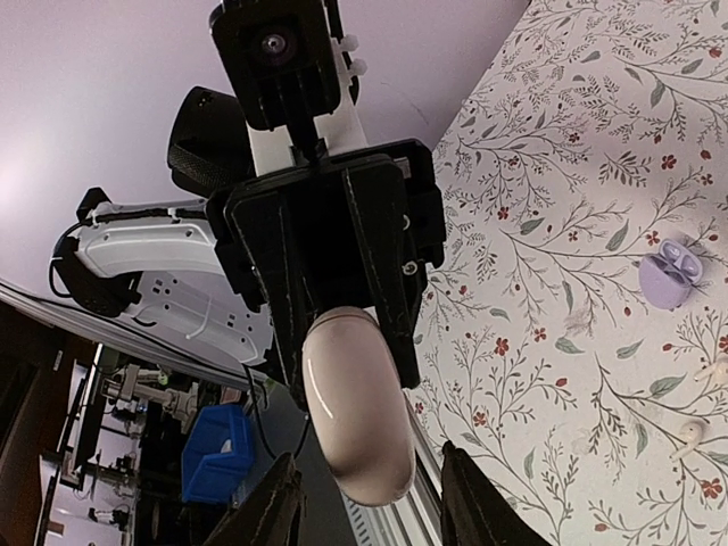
[request] In this wrist-cam shot, is the lilac charging case at pixel 671,272 on the left or the right side of the fingers?
[reply] right
[request] How much further along its pointing direction must the tool tip go to reach the level of the lilac charging case at pixel 671,272?
[reply] around 14.4 cm
